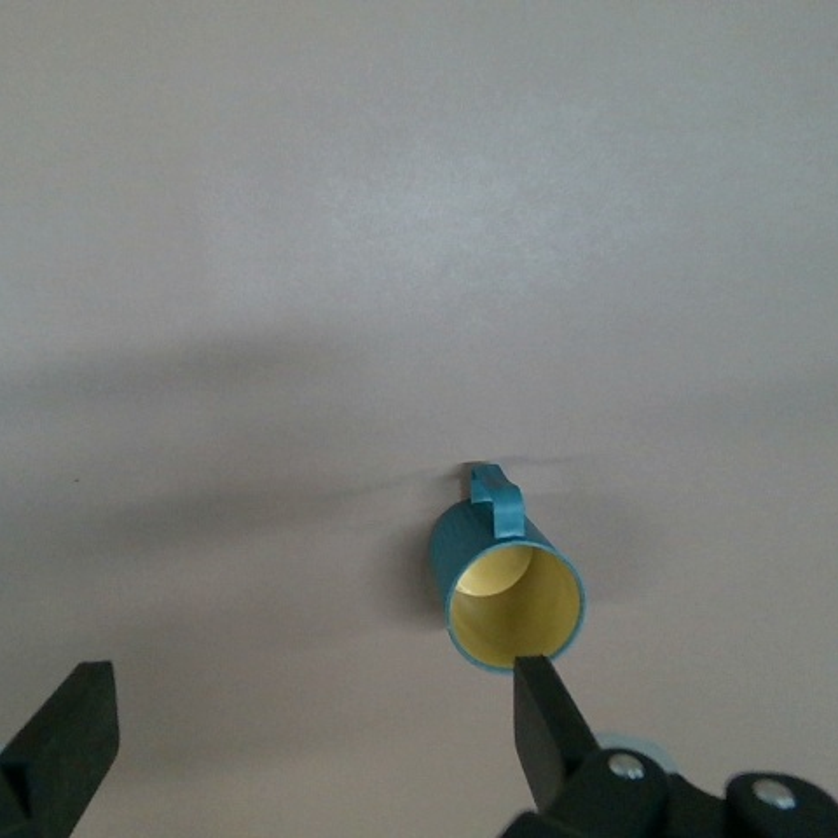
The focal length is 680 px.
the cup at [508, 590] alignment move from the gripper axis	right 116 mm, down 95 mm
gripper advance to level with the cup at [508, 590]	302 mm
